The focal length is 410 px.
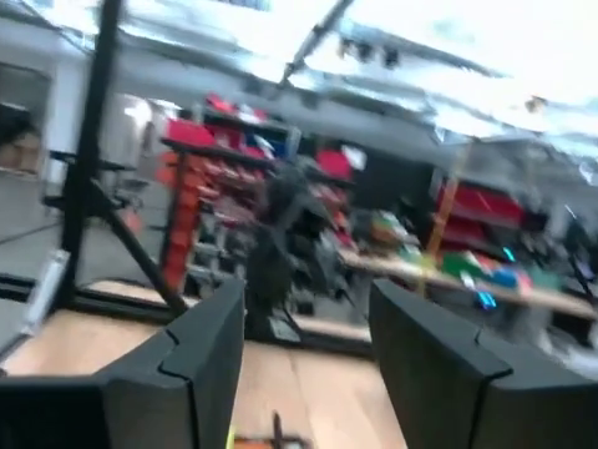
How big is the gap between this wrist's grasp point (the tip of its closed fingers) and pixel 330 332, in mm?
791

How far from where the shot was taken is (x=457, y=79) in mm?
4800

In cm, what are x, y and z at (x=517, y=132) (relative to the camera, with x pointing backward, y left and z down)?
(-508.7, -263.4, -110.8)

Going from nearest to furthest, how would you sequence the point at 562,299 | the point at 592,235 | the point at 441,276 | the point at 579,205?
the point at 441,276, the point at 562,299, the point at 592,235, the point at 579,205

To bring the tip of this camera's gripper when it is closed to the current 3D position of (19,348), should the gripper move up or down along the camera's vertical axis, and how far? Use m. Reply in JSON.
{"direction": "down", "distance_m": 0.155}

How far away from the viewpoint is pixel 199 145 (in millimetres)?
2502

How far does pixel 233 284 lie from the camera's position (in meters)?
0.099

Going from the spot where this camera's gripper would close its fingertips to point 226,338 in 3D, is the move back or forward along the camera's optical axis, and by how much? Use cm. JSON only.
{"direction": "back", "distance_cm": 3.1}

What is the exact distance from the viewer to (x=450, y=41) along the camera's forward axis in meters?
4.209

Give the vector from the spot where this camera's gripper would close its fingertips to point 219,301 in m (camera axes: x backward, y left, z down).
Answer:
(0.022, 0.019, -0.002)

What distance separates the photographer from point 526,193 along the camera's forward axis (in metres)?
5.076

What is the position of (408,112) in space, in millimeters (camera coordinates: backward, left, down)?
(-5076, -1327, -1370)

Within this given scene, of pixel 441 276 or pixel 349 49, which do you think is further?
pixel 349 49

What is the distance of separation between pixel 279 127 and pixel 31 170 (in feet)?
10.752

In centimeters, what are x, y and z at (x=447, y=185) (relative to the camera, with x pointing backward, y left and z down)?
(-505.5, -179.6, -47.6)

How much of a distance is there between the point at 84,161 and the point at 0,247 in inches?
120.95

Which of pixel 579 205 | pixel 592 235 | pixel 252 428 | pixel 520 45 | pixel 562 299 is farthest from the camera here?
pixel 579 205

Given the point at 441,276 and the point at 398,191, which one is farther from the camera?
the point at 398,191

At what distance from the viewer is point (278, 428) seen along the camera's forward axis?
494 millimetres

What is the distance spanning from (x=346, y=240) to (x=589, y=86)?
3628 mm

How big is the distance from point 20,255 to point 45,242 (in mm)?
425

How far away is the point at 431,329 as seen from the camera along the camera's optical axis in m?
0.076

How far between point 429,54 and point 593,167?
232.8cm

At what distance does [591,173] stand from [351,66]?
300.1 centimetres

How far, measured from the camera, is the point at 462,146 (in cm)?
513.7

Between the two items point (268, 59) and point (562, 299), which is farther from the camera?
point (268, 59)

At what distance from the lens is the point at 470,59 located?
4.434m
